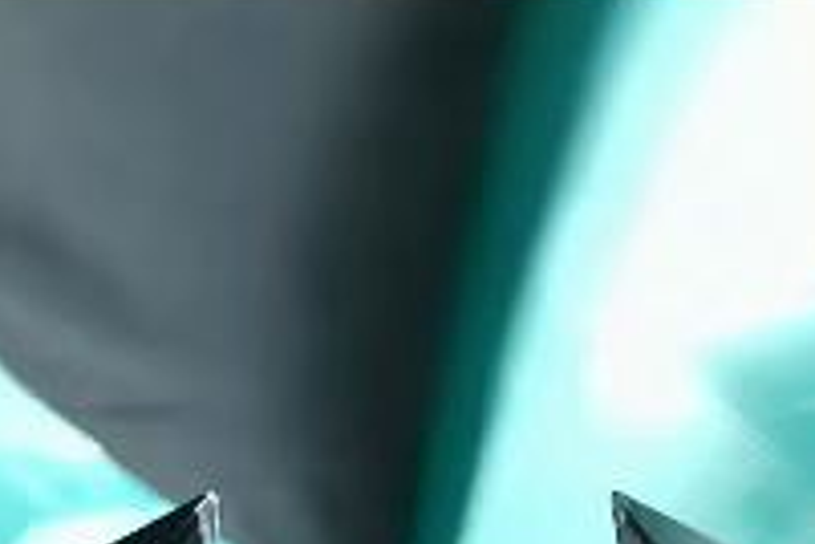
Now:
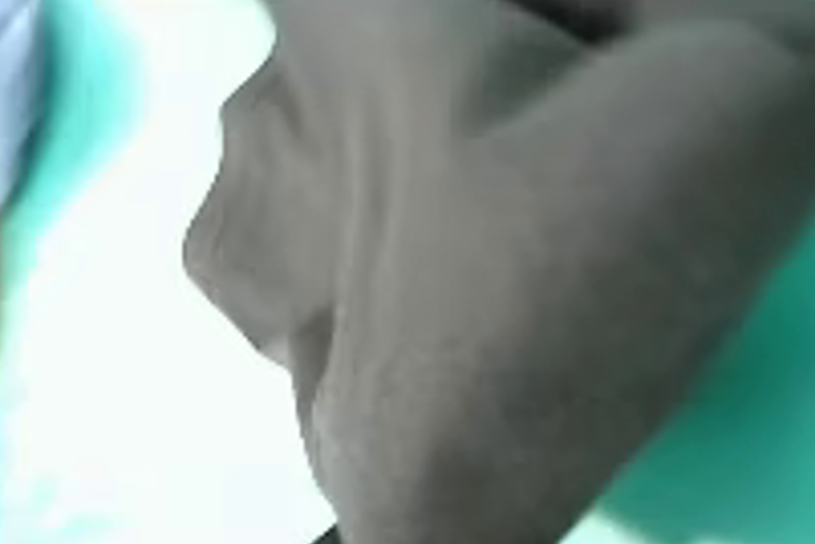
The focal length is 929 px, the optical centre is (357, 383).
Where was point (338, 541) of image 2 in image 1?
on the gripper
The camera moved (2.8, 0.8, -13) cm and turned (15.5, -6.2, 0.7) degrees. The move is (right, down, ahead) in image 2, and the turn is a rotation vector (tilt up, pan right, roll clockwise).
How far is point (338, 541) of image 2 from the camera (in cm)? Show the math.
Match in image 1: it moves with the camera, so can't triangulate
Estimated depth ≈ 14.0 cm
